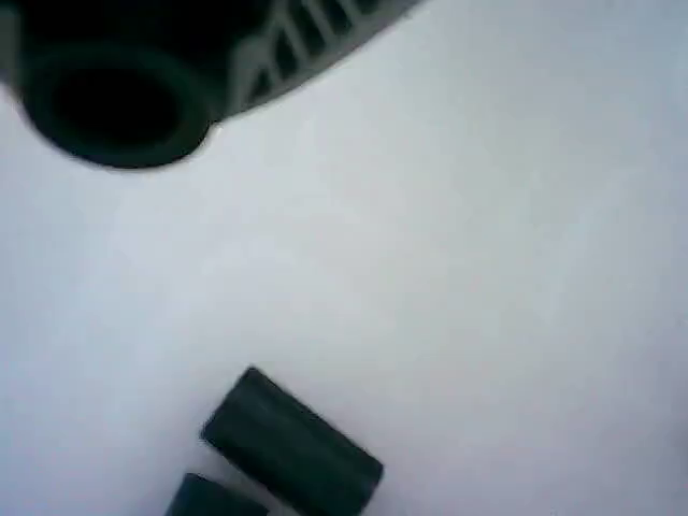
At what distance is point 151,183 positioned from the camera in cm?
24.3

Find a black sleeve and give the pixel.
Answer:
[113, 101]

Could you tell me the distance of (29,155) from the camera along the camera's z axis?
23.7 centimetres

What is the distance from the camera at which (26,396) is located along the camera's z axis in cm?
25.7

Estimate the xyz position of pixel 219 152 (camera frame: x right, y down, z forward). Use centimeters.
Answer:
(-5.9, -4.9, 24.3)

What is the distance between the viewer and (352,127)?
0.245 meters

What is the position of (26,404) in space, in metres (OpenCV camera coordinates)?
(-0.164, 0.081, 0.258)

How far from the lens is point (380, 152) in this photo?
248 mm

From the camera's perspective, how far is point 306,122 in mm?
243

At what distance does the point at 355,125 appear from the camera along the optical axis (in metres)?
0.245

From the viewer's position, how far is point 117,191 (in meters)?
0.243
